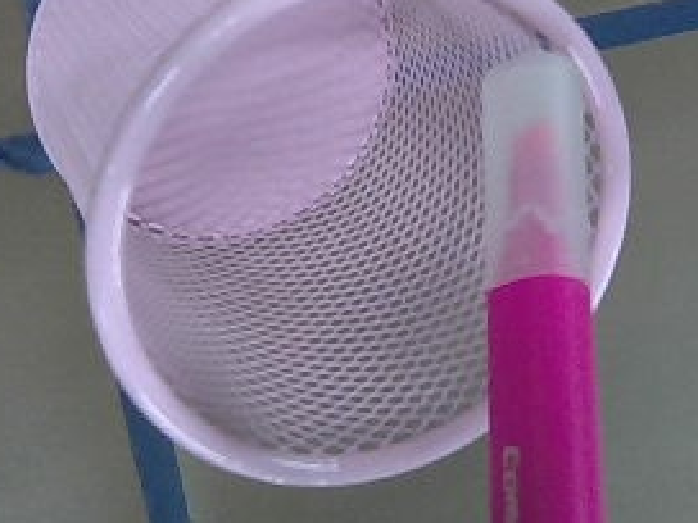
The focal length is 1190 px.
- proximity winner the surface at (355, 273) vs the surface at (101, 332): The surface at (101, 332).
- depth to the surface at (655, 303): 13.5 in.
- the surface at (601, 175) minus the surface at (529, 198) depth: 1.3 in.
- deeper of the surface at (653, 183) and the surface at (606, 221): The surface at (653, 183).
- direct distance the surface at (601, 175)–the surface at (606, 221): 0.3 in.
